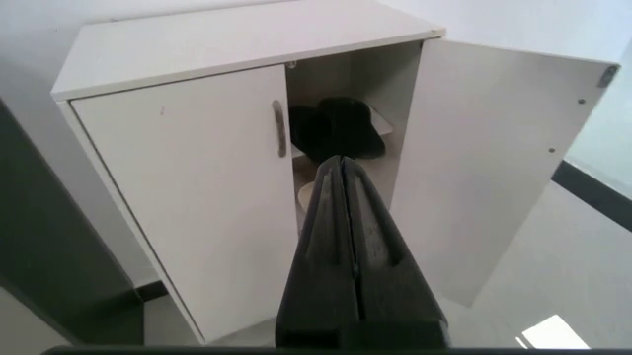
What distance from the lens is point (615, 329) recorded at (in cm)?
78.8

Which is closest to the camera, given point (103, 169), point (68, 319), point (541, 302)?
point (103, 169)

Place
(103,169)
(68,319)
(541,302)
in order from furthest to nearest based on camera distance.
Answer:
(541,302) → (68,319) → (103,169)

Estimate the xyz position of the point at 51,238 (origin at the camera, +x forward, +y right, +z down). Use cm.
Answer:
(53.8, -44.9, 9.4)

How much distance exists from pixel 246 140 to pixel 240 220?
0.14 meters

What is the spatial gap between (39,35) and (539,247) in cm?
133.4

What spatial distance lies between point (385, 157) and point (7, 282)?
62.9cm

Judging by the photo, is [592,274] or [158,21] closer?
[158,21]

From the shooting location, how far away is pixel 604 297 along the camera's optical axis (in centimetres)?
84.6

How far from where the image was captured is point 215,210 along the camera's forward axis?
48.4 centimetres

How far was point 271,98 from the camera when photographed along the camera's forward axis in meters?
0.41

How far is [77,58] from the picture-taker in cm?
39.5

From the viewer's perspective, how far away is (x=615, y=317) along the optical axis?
0.81m

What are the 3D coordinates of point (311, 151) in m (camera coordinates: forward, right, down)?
(0.549, -0.008, -0.053)

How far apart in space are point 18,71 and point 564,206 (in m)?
1.49

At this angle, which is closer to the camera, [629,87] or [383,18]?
[383,18]

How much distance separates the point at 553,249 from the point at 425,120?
768 mm

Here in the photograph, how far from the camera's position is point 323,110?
59.2 cm

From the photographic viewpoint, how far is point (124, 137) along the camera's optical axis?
374mm

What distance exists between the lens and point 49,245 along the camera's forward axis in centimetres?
52.8

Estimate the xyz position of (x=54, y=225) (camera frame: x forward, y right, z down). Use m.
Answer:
(0.552, -0.455, 0.074)

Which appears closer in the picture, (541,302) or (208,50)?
(208,50)

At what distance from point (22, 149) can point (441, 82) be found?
2.207 feet
